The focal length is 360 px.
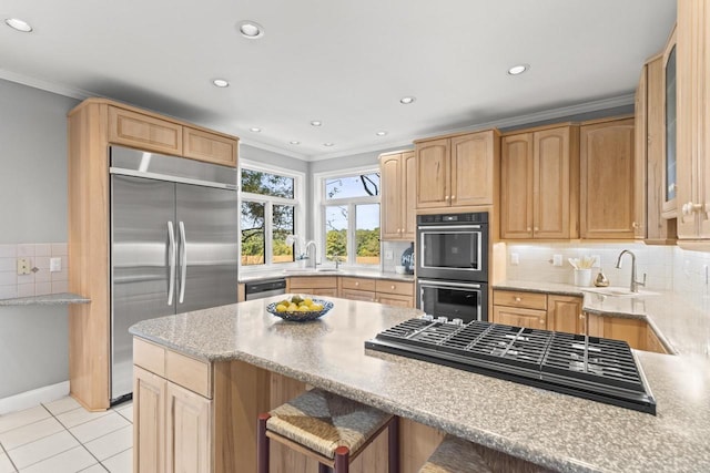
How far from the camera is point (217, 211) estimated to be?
140 inches

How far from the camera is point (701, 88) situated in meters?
1.11

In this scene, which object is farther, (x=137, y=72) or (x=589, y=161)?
(x=589, y=161)

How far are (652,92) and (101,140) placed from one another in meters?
3.75

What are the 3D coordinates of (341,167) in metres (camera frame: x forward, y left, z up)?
(5.20, 0.20, 0.99)

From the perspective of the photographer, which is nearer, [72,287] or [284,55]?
[284,55]

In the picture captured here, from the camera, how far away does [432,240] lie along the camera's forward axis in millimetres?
3816

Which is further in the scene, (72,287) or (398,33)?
(72,287)

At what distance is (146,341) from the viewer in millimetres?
1741

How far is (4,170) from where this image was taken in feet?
8.98

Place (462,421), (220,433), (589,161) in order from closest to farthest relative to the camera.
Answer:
(462,421), (220,433), (589,161)

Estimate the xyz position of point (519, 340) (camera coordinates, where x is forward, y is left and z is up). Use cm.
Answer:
(140, -64, -40)

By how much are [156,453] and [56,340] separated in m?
2.08

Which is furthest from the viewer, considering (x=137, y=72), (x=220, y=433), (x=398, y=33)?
(x=137, y=72)

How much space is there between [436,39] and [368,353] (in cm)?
198

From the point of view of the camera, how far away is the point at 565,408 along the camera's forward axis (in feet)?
3.15

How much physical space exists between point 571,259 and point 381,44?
8.98 feet

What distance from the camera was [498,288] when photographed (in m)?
3.41

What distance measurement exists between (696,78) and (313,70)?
7.30 feet

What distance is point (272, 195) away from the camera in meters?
5.00

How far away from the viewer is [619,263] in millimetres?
3178

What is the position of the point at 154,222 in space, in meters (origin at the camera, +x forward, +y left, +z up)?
(3.07, 1.70, 0.12)

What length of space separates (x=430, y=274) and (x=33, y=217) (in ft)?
11.5
